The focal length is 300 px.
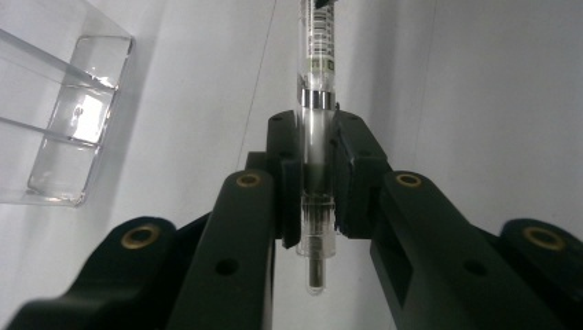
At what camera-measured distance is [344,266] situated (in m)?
0.143

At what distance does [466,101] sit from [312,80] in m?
0.097

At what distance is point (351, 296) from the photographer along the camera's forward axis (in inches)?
5.47

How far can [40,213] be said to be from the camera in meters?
0.208

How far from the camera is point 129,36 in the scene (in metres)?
0.214

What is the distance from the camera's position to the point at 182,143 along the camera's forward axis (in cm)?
18.4

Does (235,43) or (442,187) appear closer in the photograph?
(442,187)

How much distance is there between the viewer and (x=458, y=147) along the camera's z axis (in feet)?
0.455

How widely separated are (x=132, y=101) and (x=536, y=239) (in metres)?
0.221

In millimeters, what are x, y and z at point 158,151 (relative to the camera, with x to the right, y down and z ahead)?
(-84, -8, 188)

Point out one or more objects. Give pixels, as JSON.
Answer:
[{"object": "clear pen", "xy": [316, 138]}]

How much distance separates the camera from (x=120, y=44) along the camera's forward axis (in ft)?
0.710

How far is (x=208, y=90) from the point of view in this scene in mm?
186

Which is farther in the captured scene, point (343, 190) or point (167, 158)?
point (167, 158)

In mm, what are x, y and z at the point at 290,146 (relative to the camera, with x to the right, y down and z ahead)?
(0, -5, 87)

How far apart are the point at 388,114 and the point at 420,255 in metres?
0.104

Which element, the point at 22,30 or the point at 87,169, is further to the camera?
the point at 22,30

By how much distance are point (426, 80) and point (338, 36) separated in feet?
0.178
